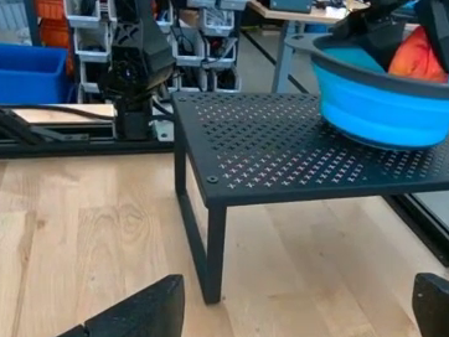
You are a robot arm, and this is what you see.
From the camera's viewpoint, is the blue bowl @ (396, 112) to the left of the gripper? No
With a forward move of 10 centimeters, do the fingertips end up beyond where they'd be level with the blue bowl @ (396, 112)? No
